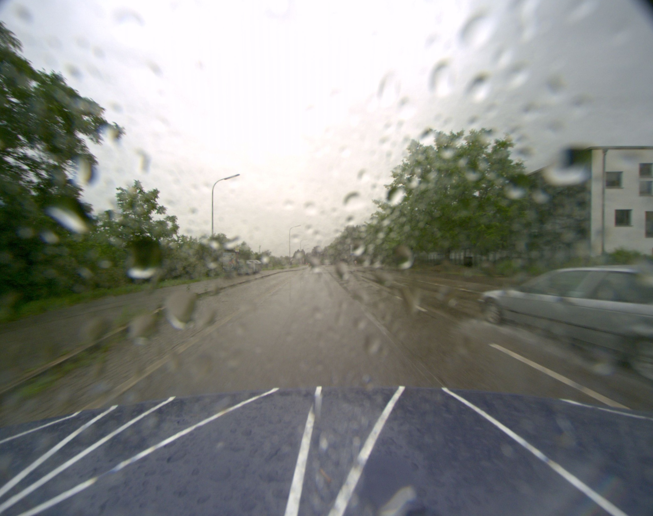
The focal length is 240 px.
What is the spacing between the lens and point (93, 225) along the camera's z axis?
12.0 m

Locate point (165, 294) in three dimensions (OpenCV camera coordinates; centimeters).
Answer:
(-768, 176, 1136)

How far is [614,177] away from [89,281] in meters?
41.6

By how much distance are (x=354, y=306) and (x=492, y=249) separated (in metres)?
26.5

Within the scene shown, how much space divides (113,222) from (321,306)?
16.3m

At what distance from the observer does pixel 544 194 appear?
25.0 meters

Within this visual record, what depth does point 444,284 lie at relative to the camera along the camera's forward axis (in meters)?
15.6

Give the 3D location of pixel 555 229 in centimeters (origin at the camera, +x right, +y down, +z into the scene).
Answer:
(2139, -261, 2369)

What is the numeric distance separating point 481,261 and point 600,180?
50.1ft

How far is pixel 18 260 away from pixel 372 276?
2272 centimetres

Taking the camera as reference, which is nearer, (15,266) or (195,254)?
(15,266)

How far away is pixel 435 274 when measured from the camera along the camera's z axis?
2368 centimetres

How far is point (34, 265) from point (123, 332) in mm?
9874

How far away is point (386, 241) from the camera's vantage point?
1737 inches

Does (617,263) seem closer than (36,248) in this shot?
No

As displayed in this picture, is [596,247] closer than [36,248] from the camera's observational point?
No

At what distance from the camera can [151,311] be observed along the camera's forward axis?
7828mm

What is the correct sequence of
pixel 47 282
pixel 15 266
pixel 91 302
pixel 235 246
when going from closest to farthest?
pixel 91 302, pixel 15 266, pixel 47 282, pixel 235 246

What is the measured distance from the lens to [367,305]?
359 inches

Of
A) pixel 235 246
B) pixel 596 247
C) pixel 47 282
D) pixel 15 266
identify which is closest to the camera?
pixel 15 266

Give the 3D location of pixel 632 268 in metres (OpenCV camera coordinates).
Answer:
(14.04, 0.48, 11.68)

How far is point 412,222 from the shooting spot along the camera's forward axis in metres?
26.3

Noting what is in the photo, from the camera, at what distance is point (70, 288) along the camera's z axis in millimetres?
12013
